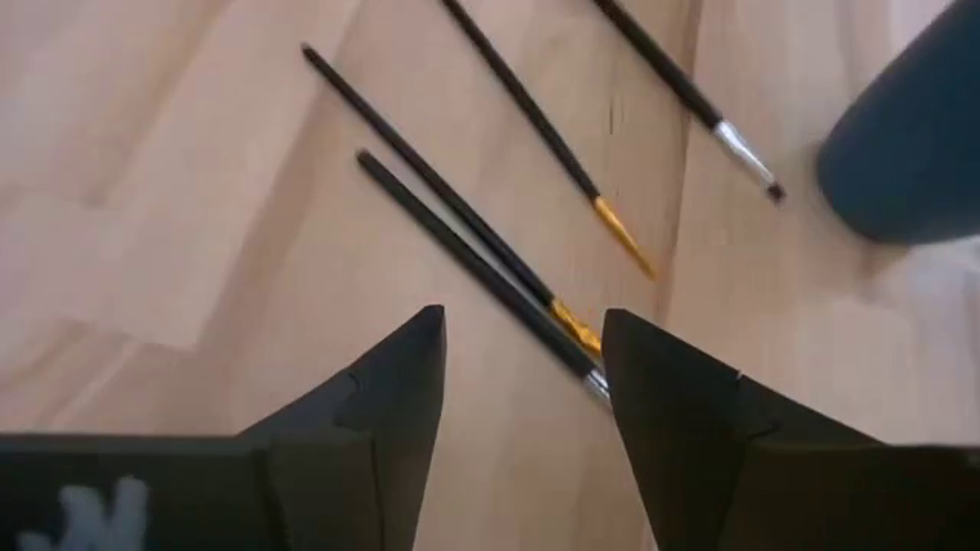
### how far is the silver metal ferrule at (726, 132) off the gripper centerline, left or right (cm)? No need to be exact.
Something like 8 cm to the right.

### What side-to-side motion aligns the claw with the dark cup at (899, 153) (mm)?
Maybe 128 mm to the right.

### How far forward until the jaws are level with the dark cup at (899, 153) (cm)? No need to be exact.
The dark cup at (899, 153) is 7 cm ahead.

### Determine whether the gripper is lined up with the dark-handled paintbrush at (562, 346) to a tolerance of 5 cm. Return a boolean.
true

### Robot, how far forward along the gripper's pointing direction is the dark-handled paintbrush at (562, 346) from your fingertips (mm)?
42 mm more.

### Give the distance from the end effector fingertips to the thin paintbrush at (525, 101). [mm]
115 mm away.

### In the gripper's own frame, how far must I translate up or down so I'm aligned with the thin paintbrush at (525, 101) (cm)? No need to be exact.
Move 5 cm up.

